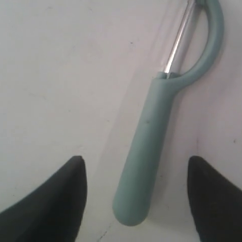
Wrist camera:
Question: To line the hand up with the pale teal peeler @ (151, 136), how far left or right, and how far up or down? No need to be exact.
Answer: 1 cm to the right, then 0 cm up

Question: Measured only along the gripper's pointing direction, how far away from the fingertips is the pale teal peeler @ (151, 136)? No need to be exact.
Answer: 4 cm

